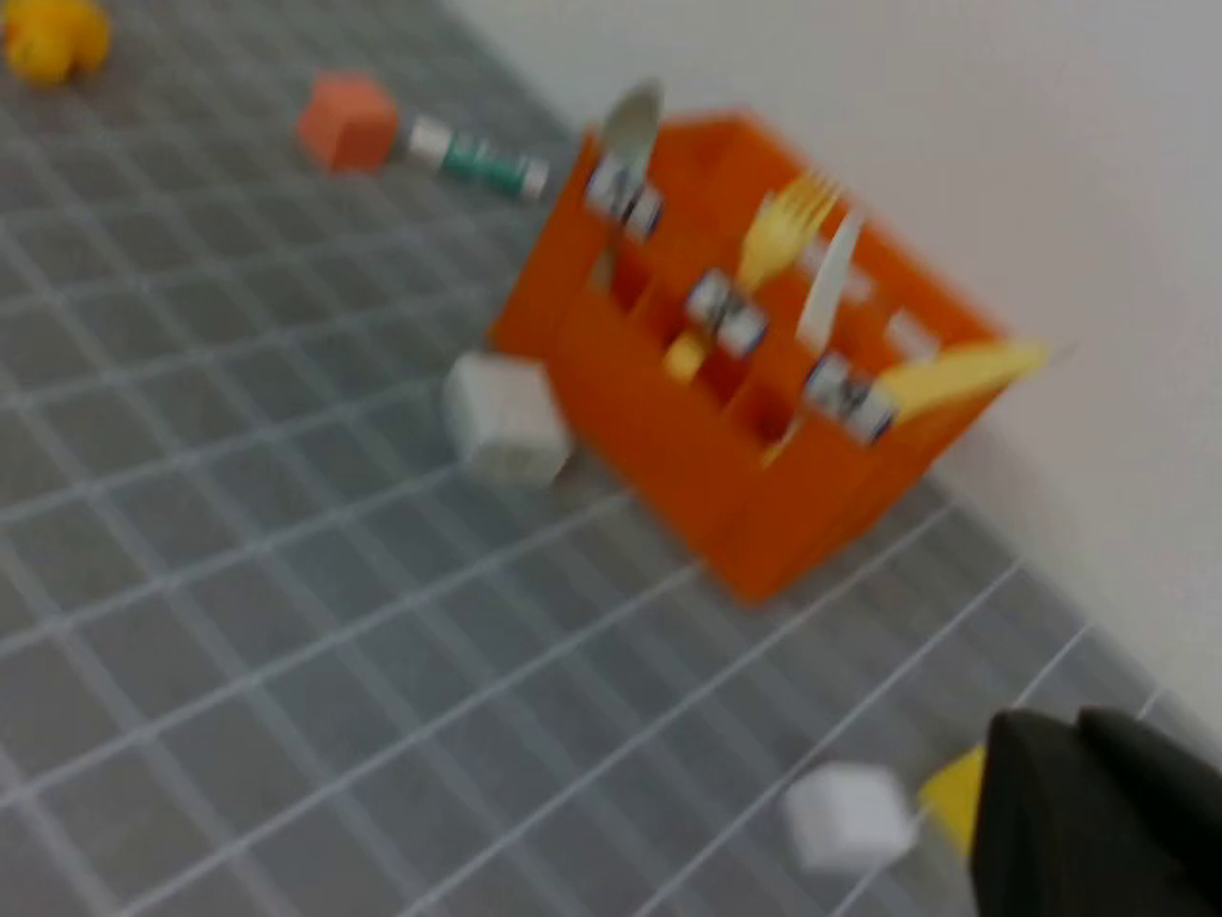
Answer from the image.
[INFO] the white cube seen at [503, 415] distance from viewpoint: 20.2 in
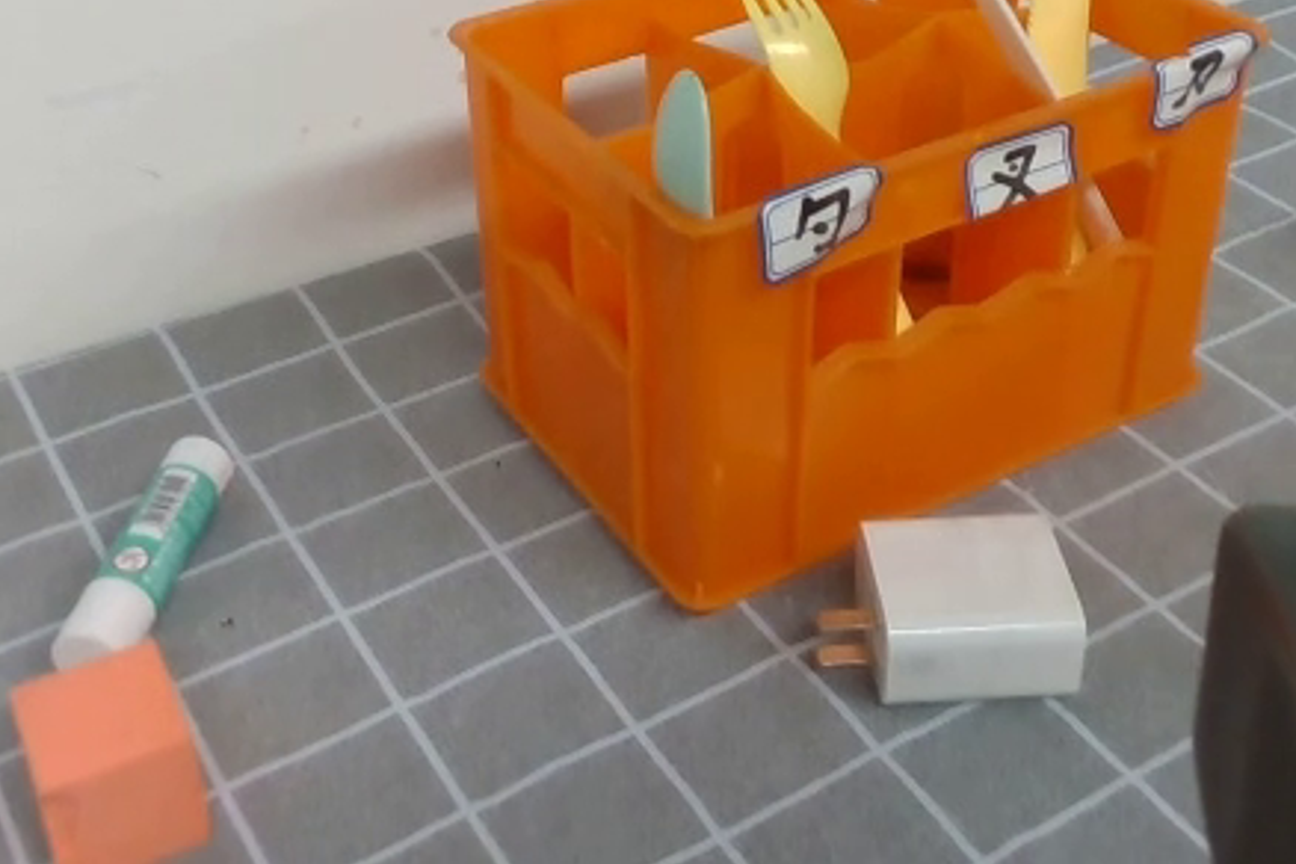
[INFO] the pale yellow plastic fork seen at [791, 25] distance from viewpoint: 20.1 in
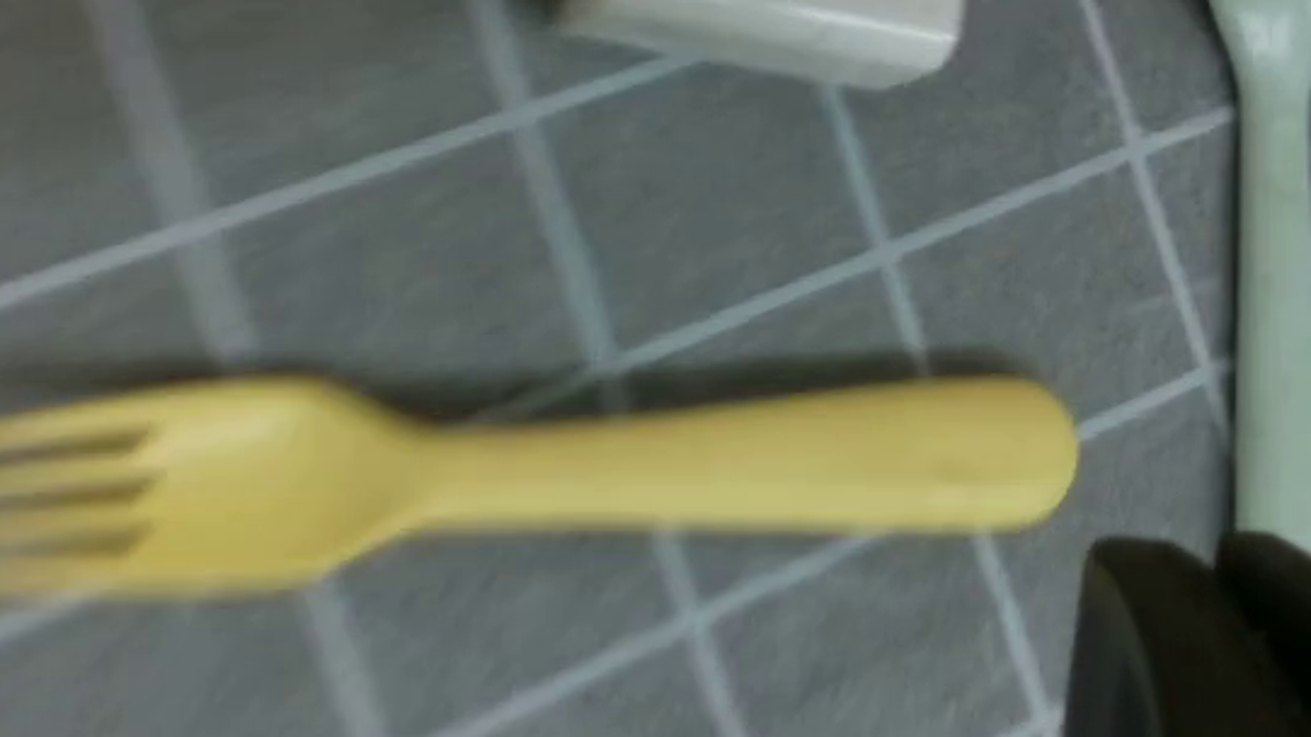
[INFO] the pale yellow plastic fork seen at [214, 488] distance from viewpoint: 8.2 in
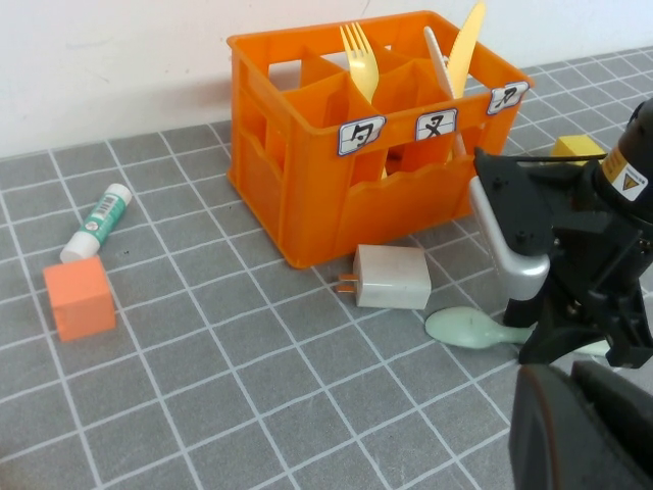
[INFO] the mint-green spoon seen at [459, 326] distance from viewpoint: 18.4 in
